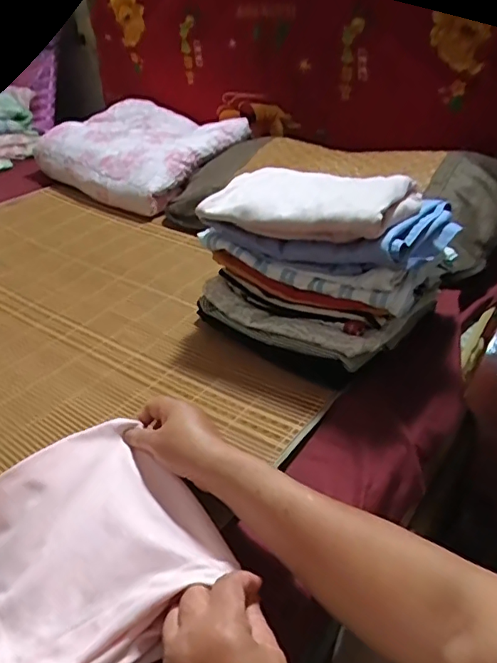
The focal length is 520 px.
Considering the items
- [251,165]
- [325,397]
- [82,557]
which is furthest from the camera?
[251,165]

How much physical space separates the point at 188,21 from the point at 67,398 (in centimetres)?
99.8

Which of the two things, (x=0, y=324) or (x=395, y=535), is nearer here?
(x=395, y=535)

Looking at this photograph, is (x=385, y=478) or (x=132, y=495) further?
(x=385, y=478)

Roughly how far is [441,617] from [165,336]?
0.540m

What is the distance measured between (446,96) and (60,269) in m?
0.828

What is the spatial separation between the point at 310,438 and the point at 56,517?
0.891 feet

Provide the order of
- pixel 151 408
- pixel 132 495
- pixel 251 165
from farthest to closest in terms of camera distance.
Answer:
pixel 251 165
pixel 151 408
pixel 132 495

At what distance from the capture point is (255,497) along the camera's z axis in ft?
1.436

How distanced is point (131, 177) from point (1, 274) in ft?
1.138

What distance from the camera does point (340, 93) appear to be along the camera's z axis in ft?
3.799

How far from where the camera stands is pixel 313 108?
121.7 centimetres

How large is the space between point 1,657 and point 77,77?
1621mm

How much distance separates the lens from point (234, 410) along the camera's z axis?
2.091ft

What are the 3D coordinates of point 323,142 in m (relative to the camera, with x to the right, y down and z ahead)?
(0.182, -0.457, 1.264)

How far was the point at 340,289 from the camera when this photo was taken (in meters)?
0.636

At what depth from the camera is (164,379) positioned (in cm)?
70.3

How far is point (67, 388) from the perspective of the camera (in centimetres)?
69.9

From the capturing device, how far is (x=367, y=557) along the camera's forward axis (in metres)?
0.382

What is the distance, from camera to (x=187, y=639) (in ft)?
1.170

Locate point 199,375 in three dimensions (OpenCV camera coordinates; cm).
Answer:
(-6.6, 5.9, 70.5)

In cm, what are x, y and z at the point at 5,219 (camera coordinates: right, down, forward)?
(-54.9, -25.1, 117.9)

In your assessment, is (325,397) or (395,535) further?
(325,397)
